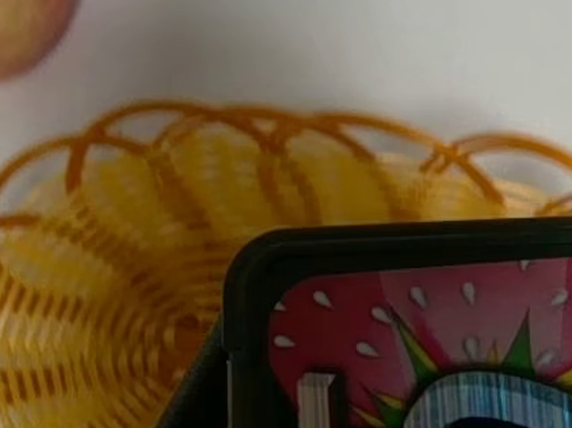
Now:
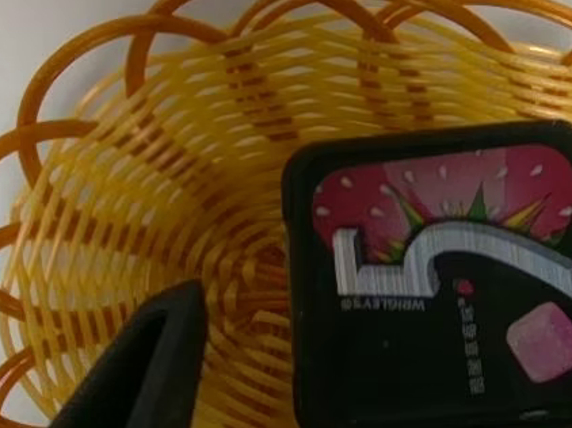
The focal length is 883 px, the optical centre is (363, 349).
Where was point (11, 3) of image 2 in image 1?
out of view
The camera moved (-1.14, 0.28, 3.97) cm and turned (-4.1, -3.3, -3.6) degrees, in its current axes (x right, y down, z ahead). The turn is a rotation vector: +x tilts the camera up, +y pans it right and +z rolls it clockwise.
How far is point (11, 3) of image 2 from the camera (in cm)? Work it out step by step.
Same point in image 1: out of view, so can't triangulate
Depth by eye ≈ 21.8 cm
